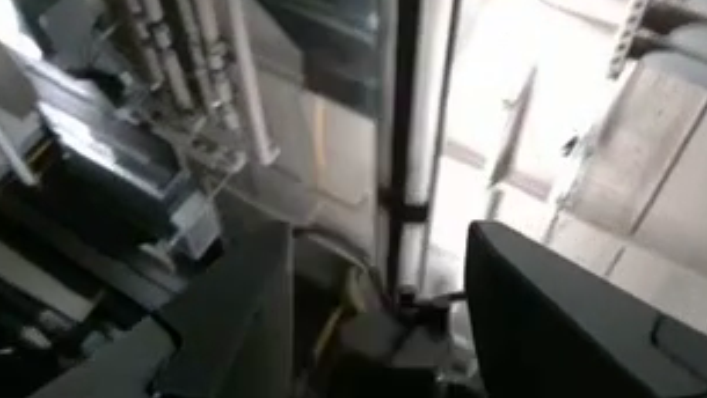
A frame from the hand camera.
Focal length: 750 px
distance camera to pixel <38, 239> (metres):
5.353
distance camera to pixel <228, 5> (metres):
3.415
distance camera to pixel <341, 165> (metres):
3.780
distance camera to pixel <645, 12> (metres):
1.706
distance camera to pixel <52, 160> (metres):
5.553
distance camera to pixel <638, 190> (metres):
2.414
